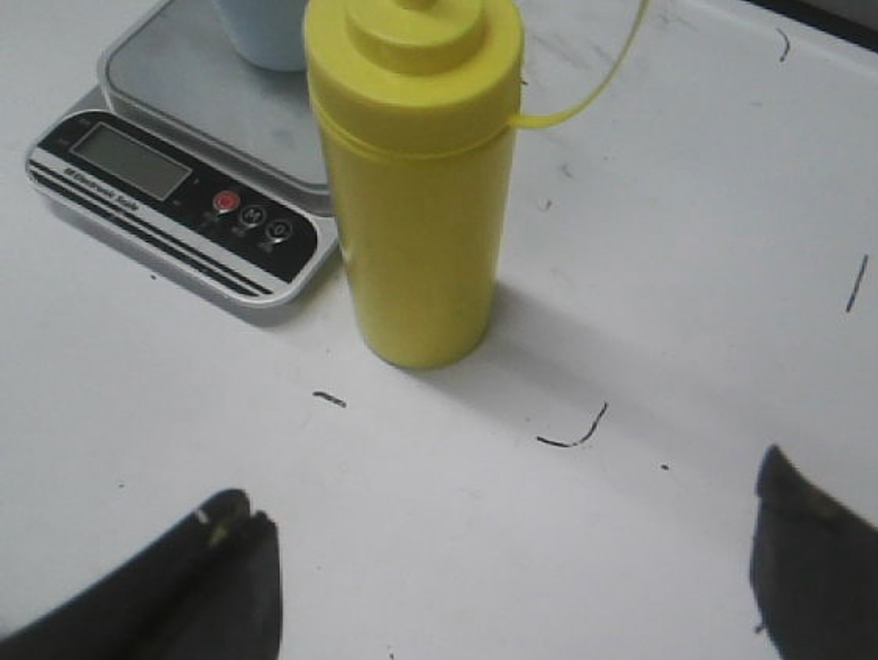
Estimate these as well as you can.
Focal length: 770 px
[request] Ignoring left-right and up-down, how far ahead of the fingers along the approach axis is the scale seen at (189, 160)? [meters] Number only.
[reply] 0.265
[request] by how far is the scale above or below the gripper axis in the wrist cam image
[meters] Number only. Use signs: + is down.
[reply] -0.018
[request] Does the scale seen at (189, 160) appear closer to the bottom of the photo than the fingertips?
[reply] no
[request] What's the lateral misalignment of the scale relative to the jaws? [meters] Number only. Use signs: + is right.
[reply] -0.147
